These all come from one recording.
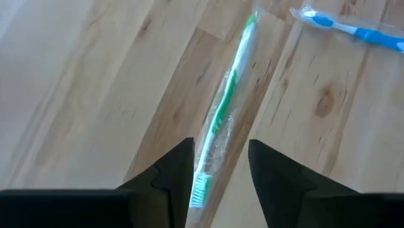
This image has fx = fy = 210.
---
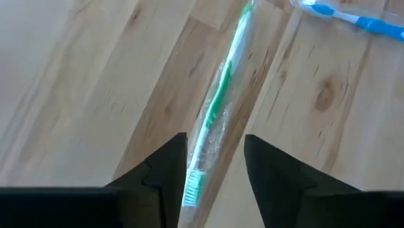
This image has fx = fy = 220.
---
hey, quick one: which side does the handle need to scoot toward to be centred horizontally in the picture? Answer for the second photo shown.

Left.

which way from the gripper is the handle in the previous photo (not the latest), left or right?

Right.

